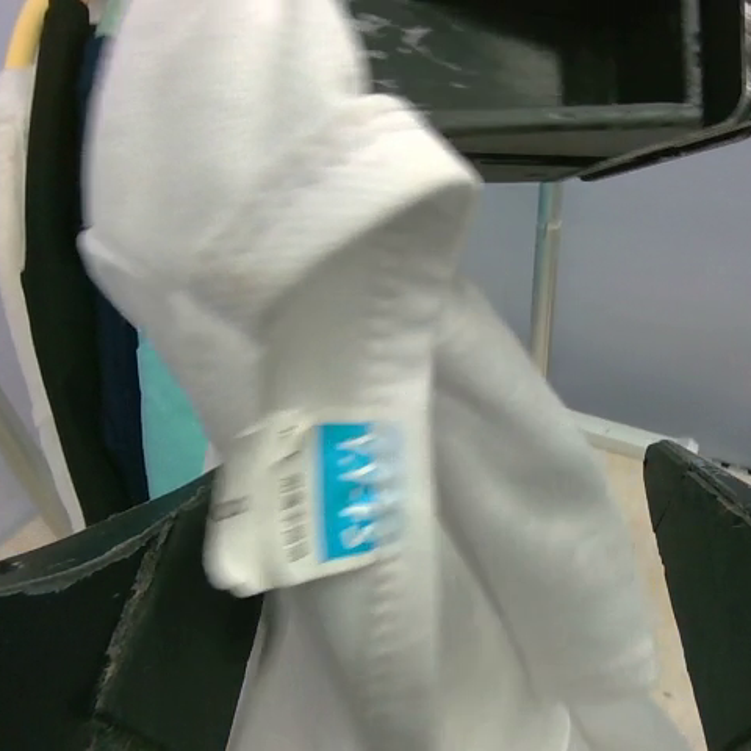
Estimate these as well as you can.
Question: If the black garment near (57, 285) stays put, must the gripper move to the right to align with it? Write 1 for yes and 0 for no.
Answer: 0

Question: The direction from the black garment near (57, 285) to the white garment near (11, 85) in the image: down or up?
Answer: up

Question: Which lateral direction should the end effector move to line up with the white garment near (11, 85)?
Answer: left

Question: Would the gripper's fingertips stop short of the black garment near (57, 285) on a forward move of 6 cm? Write 1 for yes and 0 for no.
Answer: 1

